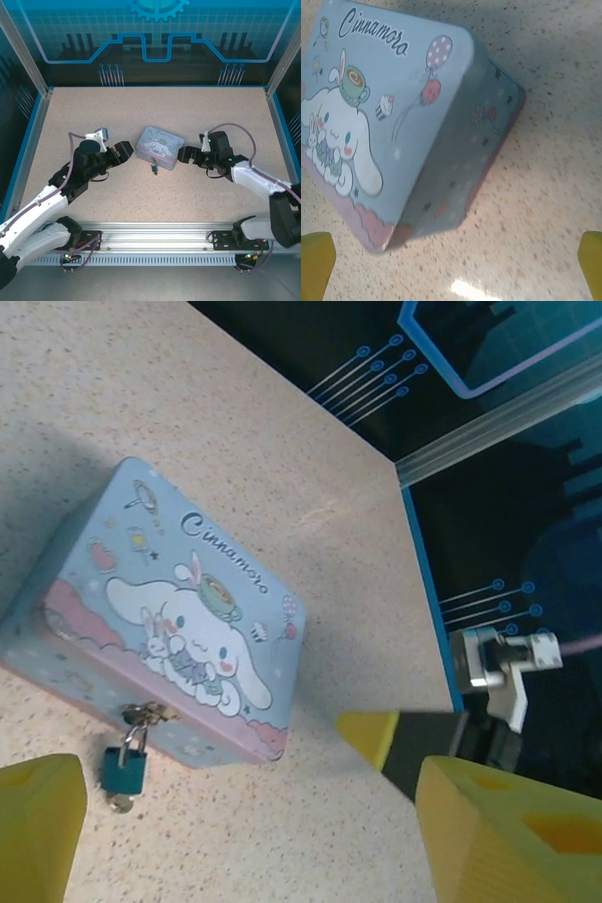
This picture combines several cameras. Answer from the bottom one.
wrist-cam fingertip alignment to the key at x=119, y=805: Left: 8 cm; down: 17 cm
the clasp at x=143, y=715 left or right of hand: Left
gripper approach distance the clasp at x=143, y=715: 14 cm
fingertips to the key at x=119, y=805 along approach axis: 14 cm
